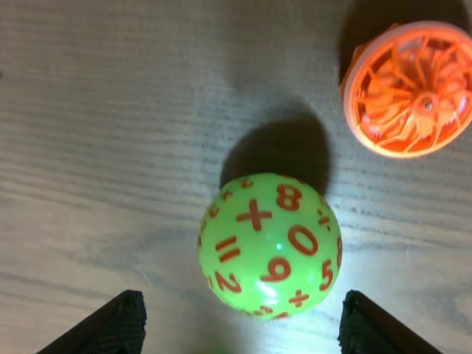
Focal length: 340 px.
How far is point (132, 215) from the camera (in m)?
0.204
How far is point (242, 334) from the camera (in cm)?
24.1
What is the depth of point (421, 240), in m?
0.186
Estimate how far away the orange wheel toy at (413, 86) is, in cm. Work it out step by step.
True size ≈ 5.1 cm
Edges: (378, 36), (451, 140)
Size in pixels = √((451 − 378)² + (140 − 36)²) = 127 px
Depth = focal length × true size / size in pixels = 340 × 5.1 / 127 = 13.7 cm
